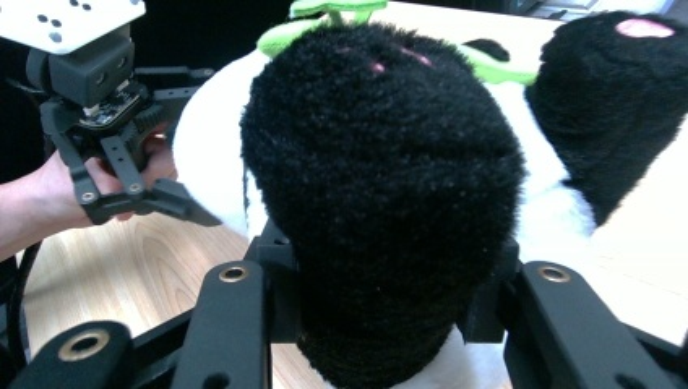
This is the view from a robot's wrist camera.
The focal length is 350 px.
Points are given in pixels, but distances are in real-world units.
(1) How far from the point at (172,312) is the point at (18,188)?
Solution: Approximately 14 centimetres
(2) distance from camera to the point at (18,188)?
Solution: Approximately 24 centimetres
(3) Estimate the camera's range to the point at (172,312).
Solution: Approximately 29 centimetres
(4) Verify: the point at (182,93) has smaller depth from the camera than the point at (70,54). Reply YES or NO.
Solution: NO
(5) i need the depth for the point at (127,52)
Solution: Approximately 20 centimetres
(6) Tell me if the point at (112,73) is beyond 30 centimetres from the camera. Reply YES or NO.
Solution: NO
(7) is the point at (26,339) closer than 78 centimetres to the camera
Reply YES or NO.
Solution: YES
